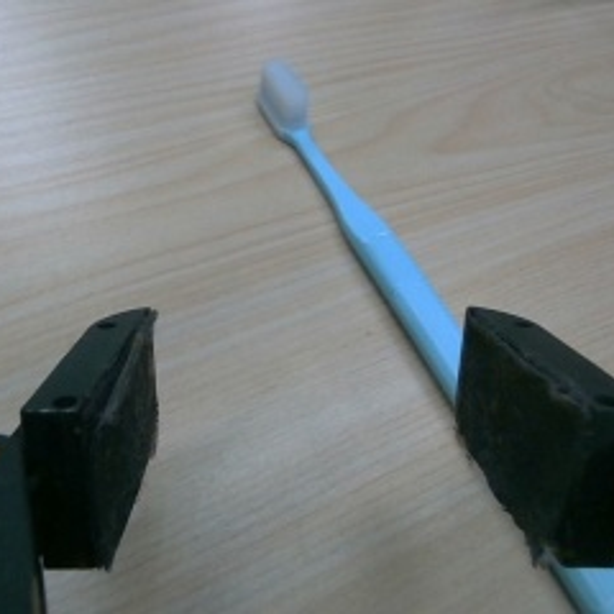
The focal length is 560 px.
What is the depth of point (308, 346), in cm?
14.2
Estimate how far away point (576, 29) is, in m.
0.28
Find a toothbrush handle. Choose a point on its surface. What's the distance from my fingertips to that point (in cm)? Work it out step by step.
Where the fingertips would meet: pixel (310, 344), depth ≈ 11.4 cm
Toothbrush handle: pixel (405, 287), depth ≈ 15.0 cm
Forward = object depth − fingertip depth = 15.0 − 11.4 = 3.6 cm
Right of the fingertips ≈ 2.9 cm
Down from the fingertips ≈ -1.3 cm
Straight-line distance = √(forward² + right² + down²) = √(3.6² + 2.9² + (-1.3)²) = 4.8 cm
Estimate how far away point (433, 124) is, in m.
0.21
